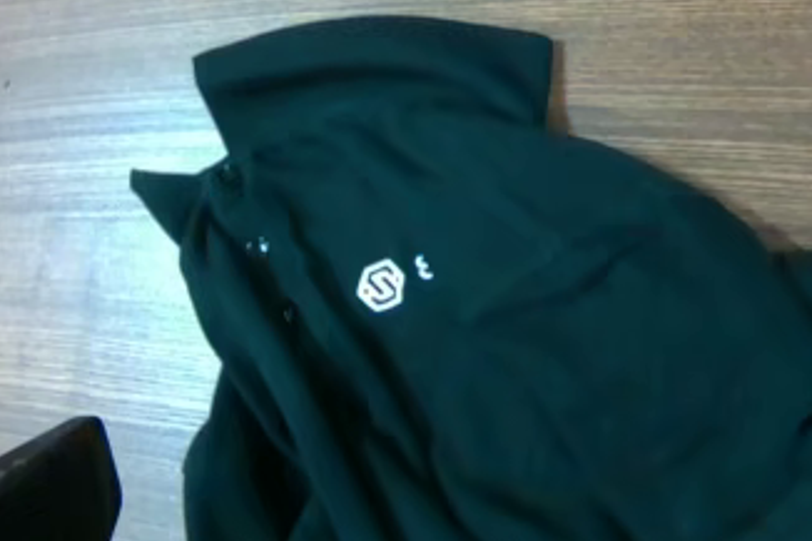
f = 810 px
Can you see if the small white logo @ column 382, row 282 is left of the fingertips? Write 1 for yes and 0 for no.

1

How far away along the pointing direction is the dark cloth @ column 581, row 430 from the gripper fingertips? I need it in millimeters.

About 183 millimeters, forward only.

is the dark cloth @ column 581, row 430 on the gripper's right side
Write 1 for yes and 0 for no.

1

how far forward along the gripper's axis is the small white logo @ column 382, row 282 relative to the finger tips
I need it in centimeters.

That'd be 24.5 centimeters.

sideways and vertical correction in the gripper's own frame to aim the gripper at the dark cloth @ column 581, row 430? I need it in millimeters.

Move 24 millimeters right and 164 millimeters down.

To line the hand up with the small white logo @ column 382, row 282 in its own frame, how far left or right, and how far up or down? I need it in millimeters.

Go 65 millimeters left and 134 millimeters down.

